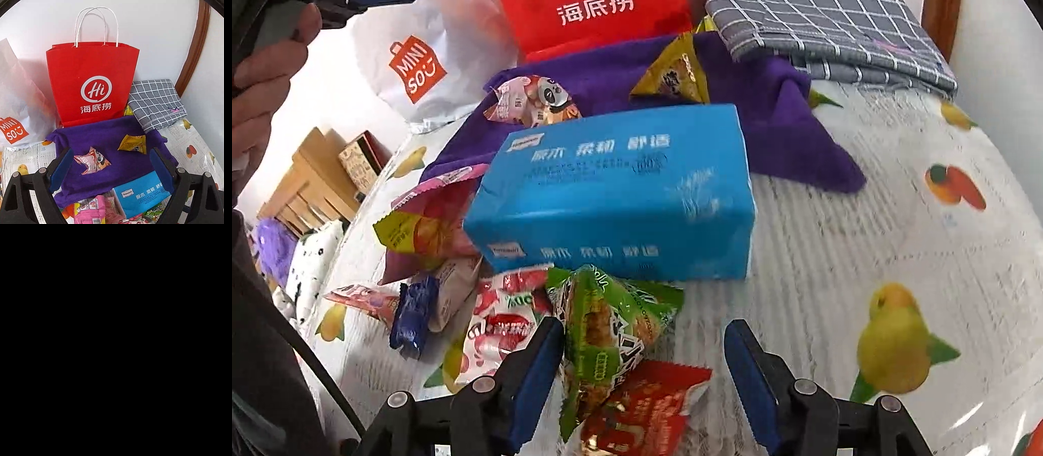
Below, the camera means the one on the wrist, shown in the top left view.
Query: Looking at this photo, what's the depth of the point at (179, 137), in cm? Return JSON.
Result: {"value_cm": 38.9}
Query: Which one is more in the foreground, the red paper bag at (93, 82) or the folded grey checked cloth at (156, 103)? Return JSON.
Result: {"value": "red paper bag"}
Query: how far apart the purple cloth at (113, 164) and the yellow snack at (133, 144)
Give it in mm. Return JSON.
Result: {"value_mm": 84}
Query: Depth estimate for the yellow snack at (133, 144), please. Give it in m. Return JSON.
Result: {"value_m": 0.298}
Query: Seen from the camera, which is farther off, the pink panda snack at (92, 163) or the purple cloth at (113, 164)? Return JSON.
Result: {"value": "purple cloth"}
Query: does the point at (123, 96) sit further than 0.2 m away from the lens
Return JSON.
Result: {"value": true}
